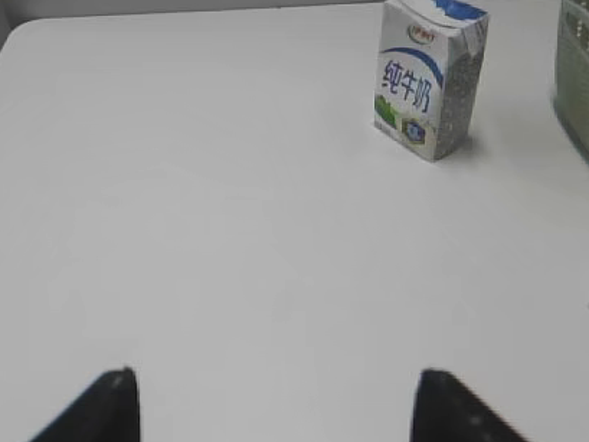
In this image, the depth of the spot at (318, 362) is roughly 409 millimetres.
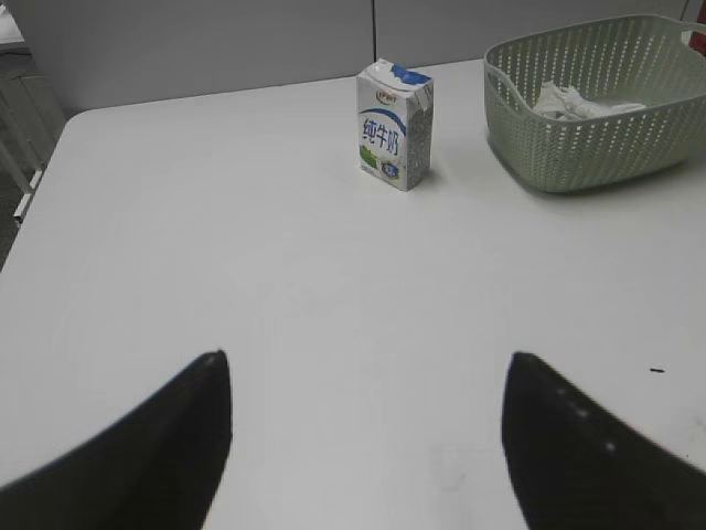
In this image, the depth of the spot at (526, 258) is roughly 466 millimetres.
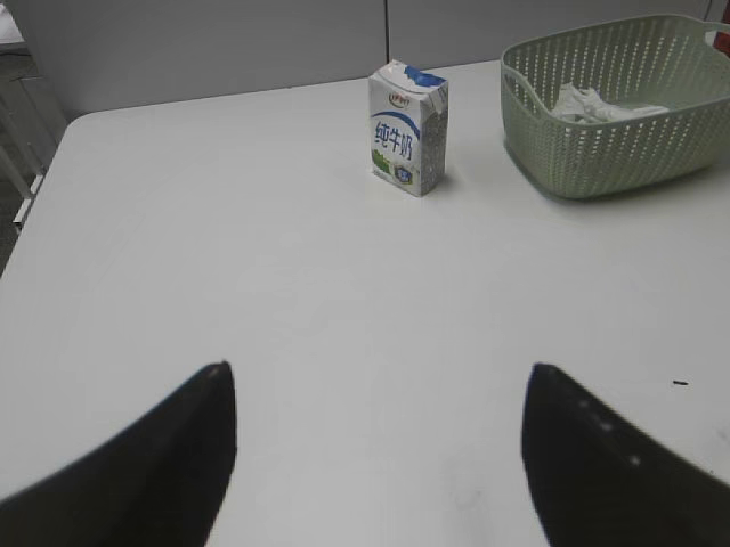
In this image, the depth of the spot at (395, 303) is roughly 447 millimetres.
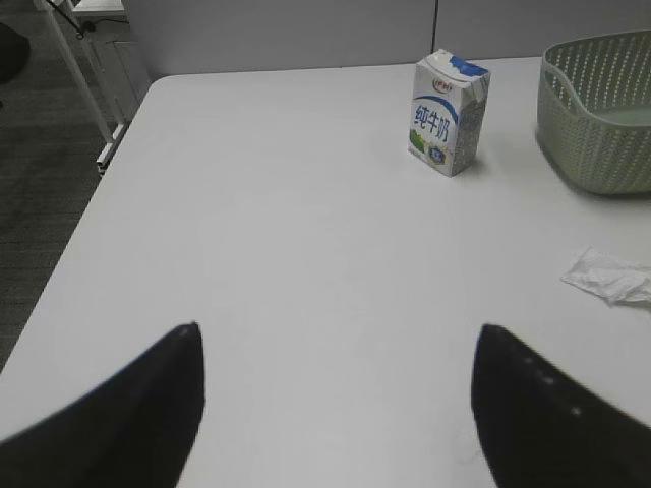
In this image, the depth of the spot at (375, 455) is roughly 333 millimetres.
